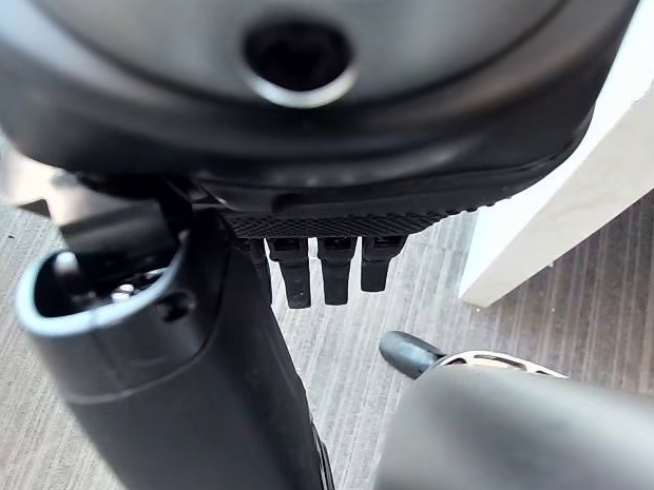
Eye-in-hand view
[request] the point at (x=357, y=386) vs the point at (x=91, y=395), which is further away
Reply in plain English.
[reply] Farther: the point at (x=357, y=386)
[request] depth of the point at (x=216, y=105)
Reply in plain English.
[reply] Its depth is about 4.7 centimeters.
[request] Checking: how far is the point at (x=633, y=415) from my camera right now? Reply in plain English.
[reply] It's about 6.2 centimeters away.
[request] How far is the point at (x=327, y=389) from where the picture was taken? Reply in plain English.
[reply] About 63.0 centimeters from the camera.
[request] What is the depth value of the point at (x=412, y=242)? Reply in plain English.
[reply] It's about 67.0 centimeters away.
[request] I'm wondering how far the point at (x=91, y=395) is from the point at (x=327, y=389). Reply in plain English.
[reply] It's about 64.2 centimeters.
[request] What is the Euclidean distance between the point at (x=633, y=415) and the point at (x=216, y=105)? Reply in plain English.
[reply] It's about 9.6 centimeters.
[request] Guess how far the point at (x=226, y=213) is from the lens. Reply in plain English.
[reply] Roughly 7.5 centimeters.
